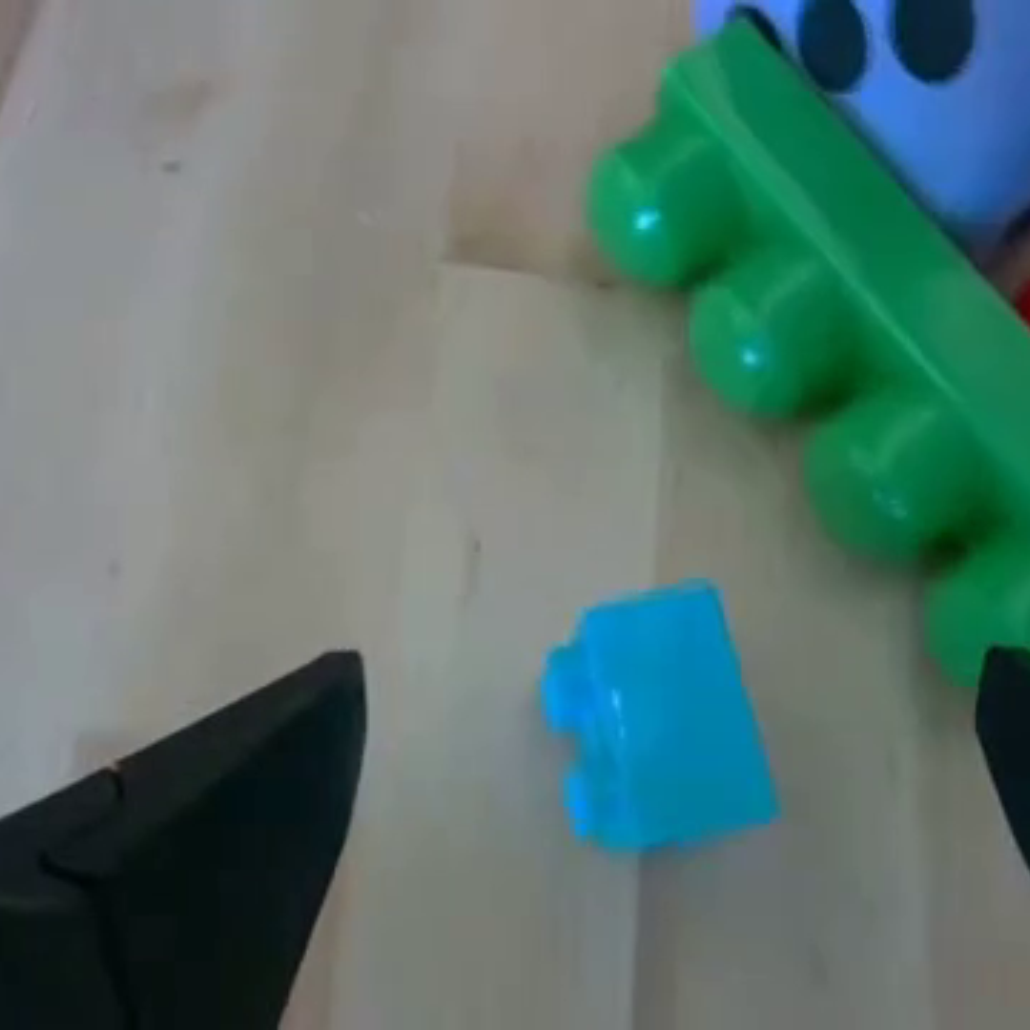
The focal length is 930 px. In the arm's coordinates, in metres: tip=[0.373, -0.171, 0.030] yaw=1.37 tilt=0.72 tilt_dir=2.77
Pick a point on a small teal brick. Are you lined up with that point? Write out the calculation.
Small teal brick: at (665, 785)
Where the gripper would land if it went straight down: (659, 701)
Error right in the image ≈ 0.000 m
Error up in the image ≈ -0.010 m
Image right, in the arm's axes = (cos(yaw), sin(yaw)) = (cos(1.37), sin(1.37)) = (0.199, 0.980)
Image up, in the arm's axes = (-sin(yaw), cos(yaw)) = (-0.980, 0.199)
Move = error right * image right + error up * image up = 0.000 * (0.199, 0.980) + (-0.010) * (-0.980, 0.199) = (0.010, -0.002) m
Target = tip + move = (0.373, -0.171) + (0.010, -0.002) = (0.383, -0.173) m
Length of the move = sqrt(0.010^2 + (-0.002)^2) = 0.010 m
Lined up (within 0.02 m)? 0.010 < 0.02, so yes
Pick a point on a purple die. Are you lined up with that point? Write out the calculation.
Purple die: at (1008, 95)
Where the gripper would land if it went straight down: (659, 701)
Error right in the image ≈ 0.050 m
Error up in the image ≈ 0.086 m
Image right, in the arm's axes = (cos(yaw), sin(yaw)) = (cos(1.37), sin(1.37)) = (0.199, 0.980)
Image up, in the arm's axes = (-sin(yaw), cos(yaw)) = (-0.980, 0.199)
Move = error right * image right + error up * image up = 0.050 * (0.199, 0.980) + 0.086 * (-0.980, 0.199) = (-0.074, 0.066) m
Target = tip + move = (0.373, -0.171) + (-0.074, 0.066) = (0.299, -0.105) m
Length of the move = sqrt((-0.074)^2 + 0.066^2) = 0.099 m
Lined up (within 0.02 m)? 0.099 >= 0.02, so no
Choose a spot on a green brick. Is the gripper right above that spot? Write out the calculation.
Green brick: at (977, 473)
Where the gripper would land if it went straight down: (659, 701)
Error right in the image ≈ 0.053 m
Error up in the image ≈ 0.038 m
Image right, in the arm's axes = (cos(yaw), sin(yaw)) = (cos(1.37), sin(1.37)) = (0.199, 0.980)
Image up, in the arm's axes = (-sin(yaw), cos(yaw)) = (-0.980, 0.199)
Move = error right * image right + error up * image up = 0.053 * (0.199, 0.980) + 0.038 * (-0.980, 0.199) = (-0.027, 0.060) m
Target = tip + move = (0.373, -0.171) + (-0.027, 0.060) = (0.346, -0.111) m
Length of the move = sqrt((-0.027)^2 + 0.060^2) = 0.066 m
Lined up (within 0.02 m)? 0.066 >= 0.02, so no
